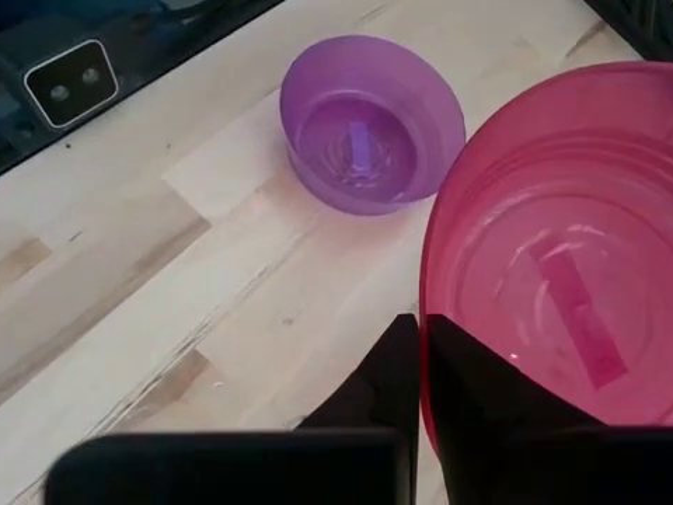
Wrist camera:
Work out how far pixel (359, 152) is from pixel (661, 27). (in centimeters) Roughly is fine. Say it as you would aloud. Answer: thirty-six centimetres
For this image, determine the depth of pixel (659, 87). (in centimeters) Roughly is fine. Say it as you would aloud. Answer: twelve centimetres
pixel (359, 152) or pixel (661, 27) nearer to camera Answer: pixel (359, 152)
